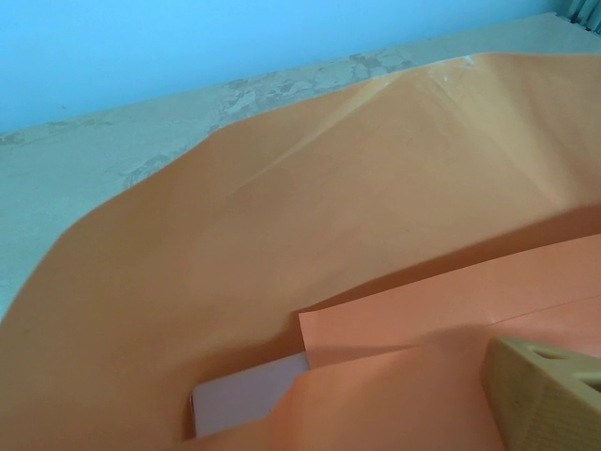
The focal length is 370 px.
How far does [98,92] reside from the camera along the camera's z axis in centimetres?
47.6

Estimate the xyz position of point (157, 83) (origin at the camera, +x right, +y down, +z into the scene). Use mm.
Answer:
(-188, -189, 492)

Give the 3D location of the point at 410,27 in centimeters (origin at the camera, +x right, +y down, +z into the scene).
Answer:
(17.7, -30.2, 56.2)

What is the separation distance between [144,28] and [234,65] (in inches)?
4.77

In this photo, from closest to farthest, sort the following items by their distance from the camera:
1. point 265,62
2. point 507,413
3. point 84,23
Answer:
point 507,413 < point 84,23 < point 265,62

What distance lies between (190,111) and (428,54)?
0.33 meters

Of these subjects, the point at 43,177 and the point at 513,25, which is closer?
the point at 43,177

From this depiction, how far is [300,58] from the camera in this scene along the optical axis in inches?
21.13

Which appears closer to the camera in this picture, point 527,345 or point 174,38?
point 527,345

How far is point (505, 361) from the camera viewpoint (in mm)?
84

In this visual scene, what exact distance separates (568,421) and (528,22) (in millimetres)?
669

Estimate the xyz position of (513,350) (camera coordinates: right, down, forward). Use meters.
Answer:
(0.049, 0.029, 0.081)

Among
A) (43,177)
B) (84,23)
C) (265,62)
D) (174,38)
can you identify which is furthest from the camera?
(265,62)

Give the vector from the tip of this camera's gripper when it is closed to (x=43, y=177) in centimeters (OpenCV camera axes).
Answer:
(-26.2, -8.2, 27.9)

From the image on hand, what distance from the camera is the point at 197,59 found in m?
0.49

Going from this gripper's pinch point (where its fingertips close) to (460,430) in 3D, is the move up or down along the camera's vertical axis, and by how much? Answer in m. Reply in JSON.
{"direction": "down", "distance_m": 0.020}

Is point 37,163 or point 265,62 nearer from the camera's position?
point 37,163

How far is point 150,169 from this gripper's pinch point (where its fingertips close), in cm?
32.9

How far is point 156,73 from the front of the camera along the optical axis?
1.585 ft

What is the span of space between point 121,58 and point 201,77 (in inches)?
3.99

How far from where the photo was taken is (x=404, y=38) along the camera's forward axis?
22.56 inches

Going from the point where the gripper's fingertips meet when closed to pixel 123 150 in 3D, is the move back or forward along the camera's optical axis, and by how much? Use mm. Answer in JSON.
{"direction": "forward", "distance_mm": 301}

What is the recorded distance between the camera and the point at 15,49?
41.3cm

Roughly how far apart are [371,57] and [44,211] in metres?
0.43

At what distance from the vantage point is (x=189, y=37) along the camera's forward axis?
0.46m

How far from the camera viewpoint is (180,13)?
1.450 ft

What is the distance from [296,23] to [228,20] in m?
0.09
